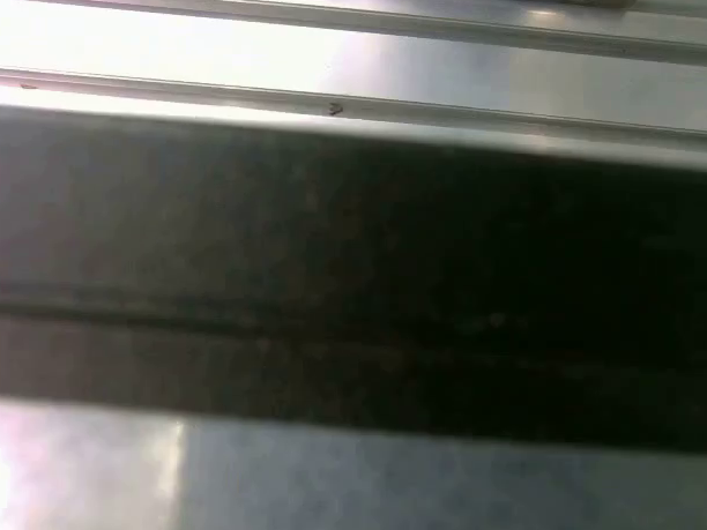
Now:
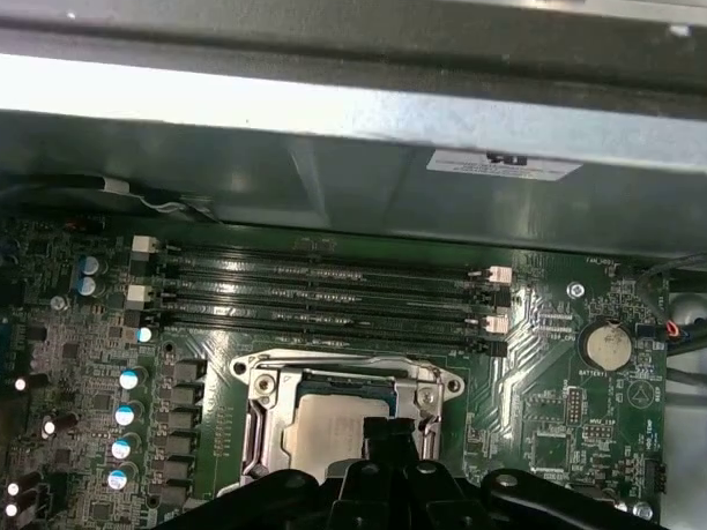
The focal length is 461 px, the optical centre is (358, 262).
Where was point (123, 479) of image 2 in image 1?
out of view
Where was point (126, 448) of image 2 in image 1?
out of view
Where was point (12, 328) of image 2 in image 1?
out of view
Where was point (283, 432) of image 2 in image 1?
out of view
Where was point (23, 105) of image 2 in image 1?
out of view
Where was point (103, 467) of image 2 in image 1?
out of view
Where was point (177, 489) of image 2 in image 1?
out of view
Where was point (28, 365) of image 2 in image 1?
out of view
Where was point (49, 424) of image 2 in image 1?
out of view
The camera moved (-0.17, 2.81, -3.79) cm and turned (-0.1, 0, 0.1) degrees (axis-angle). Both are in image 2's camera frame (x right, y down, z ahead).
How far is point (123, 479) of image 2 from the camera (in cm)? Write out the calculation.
Match in image 1: out of view, so can't triangulate
Depth ≈ 18.7 cm
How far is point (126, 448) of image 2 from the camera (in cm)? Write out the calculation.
Match in image 1: out of view, so can't triangulate
Depth ≈ 18.8 cm
